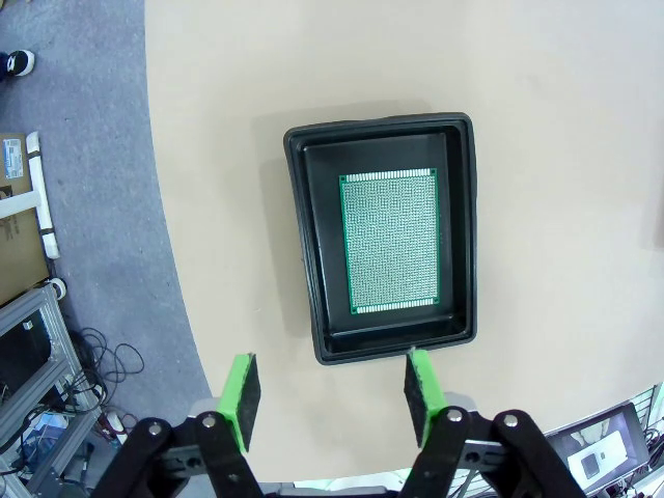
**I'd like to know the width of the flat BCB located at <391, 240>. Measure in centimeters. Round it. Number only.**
8

